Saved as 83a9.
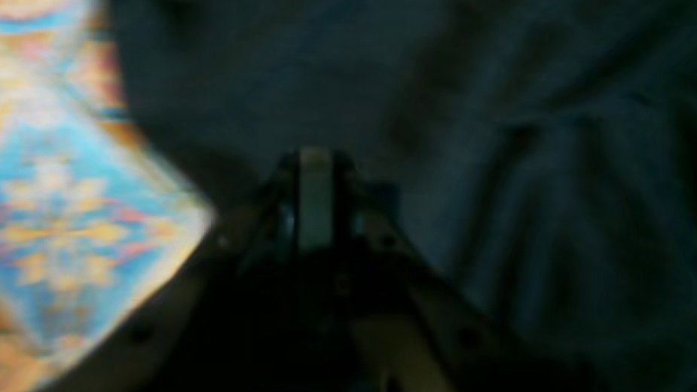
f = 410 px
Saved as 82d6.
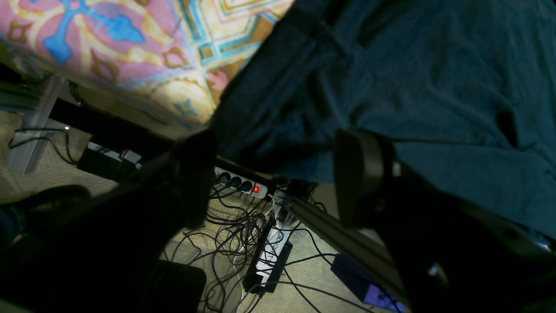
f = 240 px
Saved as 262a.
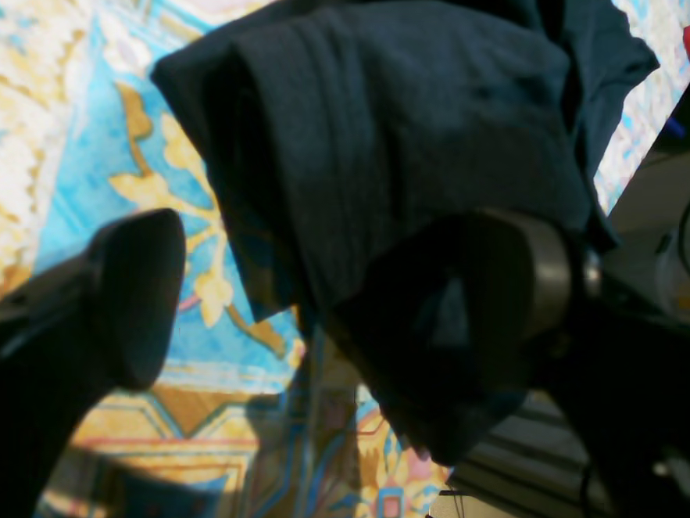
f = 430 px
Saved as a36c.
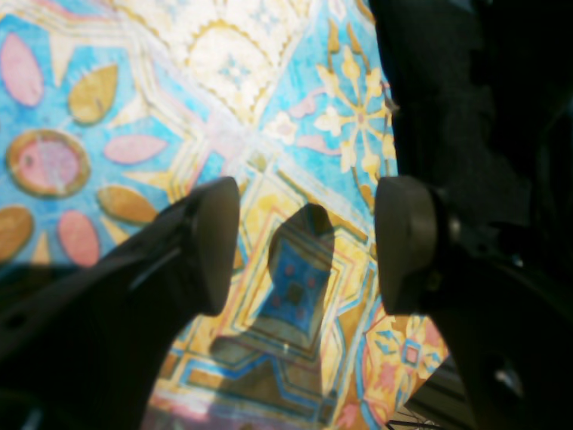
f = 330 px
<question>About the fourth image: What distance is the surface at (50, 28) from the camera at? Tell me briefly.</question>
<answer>The depth is 0.093 m.</answer>
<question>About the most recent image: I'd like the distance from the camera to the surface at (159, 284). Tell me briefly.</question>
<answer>The camera is 0.074 m from the surface at (159, 284).</answer>
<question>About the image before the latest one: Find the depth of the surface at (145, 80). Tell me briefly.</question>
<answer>Around 0.117 m.</answer>
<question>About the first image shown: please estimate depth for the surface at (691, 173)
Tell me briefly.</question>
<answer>The surface at (691, 173) sits about 0.142 m away.</answer>
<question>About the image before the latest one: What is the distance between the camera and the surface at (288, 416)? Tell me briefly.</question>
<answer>Looks like 0.142 m.</answer>
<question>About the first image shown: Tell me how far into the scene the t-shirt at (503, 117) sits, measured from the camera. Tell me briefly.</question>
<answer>Maybe 0.146 m.</answer>
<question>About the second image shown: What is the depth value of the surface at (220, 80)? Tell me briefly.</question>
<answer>0.135 m or so.</answer>
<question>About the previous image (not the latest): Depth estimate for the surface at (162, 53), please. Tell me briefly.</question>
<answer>It's about 0.121 m away.</answer>
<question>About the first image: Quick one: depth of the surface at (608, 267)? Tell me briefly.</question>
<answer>It's roughly 0.145 m from the lens.</answer>
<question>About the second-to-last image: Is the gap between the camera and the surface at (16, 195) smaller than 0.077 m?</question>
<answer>No.</answer>
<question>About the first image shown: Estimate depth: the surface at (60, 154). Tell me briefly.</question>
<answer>Somewhere near 0.166 m.</answer>
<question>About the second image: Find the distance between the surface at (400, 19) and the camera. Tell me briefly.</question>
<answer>Close to 0.165 m.</answer>
